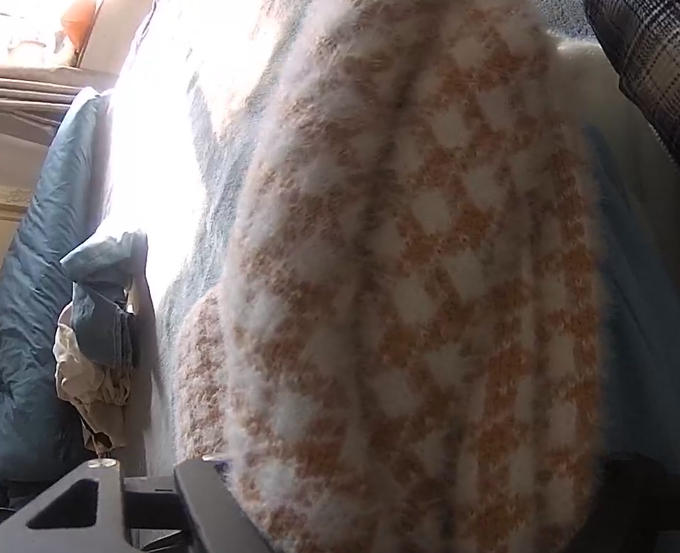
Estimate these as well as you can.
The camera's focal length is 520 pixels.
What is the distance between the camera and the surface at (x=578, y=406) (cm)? 7.3
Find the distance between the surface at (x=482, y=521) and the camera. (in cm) 7.2
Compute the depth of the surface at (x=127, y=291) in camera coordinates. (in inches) 33.2
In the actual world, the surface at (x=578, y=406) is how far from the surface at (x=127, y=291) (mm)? 866
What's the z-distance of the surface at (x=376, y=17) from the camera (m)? 0.085
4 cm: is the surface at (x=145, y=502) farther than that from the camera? yes
